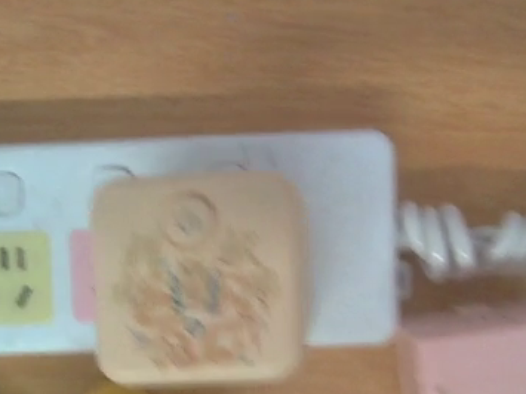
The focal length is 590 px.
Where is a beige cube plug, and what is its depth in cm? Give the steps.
Location: (199, 254)
Edge pixels: (95, 283), (305, 274)
Size in pixels = sqrt((305 - 95)^2 + (283 - 274)^2) = 210 px
Physical size ≈ 5.6 cm
Depth = focal length * physical size / size in pixels = 590 * 5.6 / 210 = 15.7 cm
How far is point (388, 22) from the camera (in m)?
0.240
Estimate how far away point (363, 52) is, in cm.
24.0
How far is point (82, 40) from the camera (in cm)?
24.1
